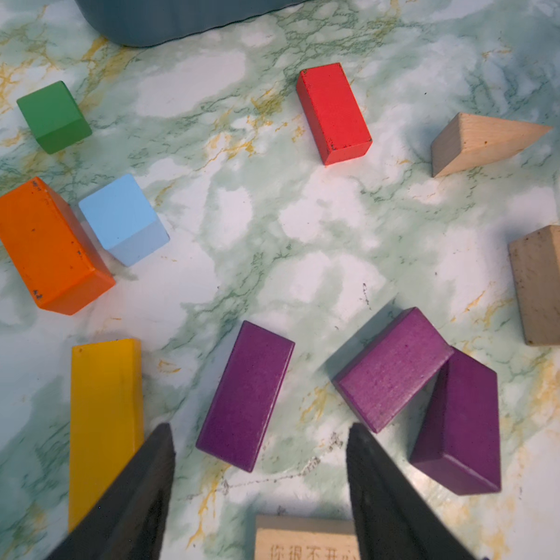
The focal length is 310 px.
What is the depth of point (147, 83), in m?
0.22
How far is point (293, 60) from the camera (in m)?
0.23
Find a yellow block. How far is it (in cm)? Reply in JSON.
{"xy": [106, 365], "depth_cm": 15.3}
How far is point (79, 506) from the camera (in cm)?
13.8
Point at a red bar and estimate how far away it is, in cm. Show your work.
Position in the image: (337, 123)
Edge pixels: (316, 67), (350, 158)
Size in pixels = √((350 - 316)² + (158 - 67)²) = 97 px
True size ≈ 6.2 cm
Distance from the camera = focal length · true size / size in pixels = 310 · 6.2 / 97 = 19.8 cm
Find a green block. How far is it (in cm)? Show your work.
Position in the image: (49, 109)
Edge pixels: (30, 129), (77, 105)
Size in pixels = √((77 - 30)² + (129 - 105)²) = 53 px
True size ≈ 3.0 cm
Distance from the camera = focal length · true size / size in pixels = 310 · 3.0 / 53 = 17.5 cm
